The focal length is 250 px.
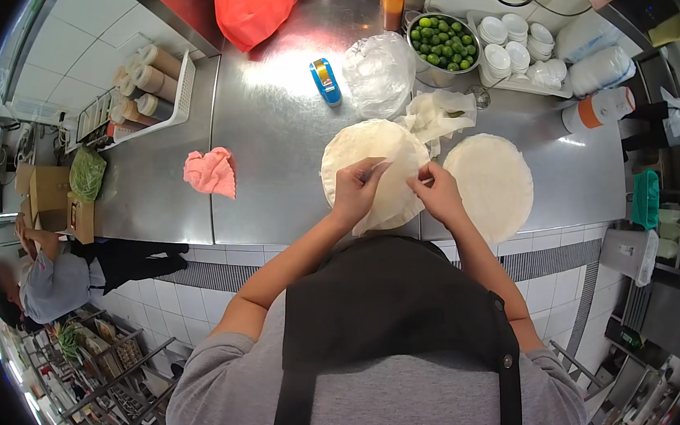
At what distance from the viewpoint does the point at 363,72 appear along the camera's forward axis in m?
0.511

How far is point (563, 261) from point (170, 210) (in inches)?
96.70

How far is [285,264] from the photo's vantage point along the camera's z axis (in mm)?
386

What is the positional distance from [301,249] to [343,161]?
0.265 meters

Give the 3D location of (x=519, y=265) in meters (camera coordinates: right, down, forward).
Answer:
(1.379, 0.425, 1.536)

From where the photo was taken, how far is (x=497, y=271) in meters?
0.339

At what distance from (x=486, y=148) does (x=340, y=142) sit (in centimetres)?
35.1

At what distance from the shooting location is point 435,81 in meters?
0.527

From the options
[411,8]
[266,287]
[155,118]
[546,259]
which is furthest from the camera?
[546,259]

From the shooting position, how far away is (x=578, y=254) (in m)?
1.306

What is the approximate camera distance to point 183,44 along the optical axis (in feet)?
1.737

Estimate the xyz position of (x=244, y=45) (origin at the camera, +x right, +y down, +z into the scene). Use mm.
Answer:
(-278, -465, 551)

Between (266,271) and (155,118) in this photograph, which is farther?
(155,118)

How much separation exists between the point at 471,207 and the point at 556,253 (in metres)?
1.725

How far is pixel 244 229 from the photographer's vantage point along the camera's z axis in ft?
2.036

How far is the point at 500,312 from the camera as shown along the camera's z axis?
0.214m

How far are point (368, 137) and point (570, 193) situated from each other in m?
0.628

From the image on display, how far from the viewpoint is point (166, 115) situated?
528mm

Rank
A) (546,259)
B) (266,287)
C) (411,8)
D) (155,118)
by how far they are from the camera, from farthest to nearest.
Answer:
(546,259) → (155,118) → (411,8) → (266,287)

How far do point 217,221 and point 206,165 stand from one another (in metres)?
0.155

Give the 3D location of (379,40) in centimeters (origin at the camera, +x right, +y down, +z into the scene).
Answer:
(9.3, -42.9, 51.2)

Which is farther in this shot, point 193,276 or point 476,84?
point 193,276

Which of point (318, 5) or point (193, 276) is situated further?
point (193, 276)
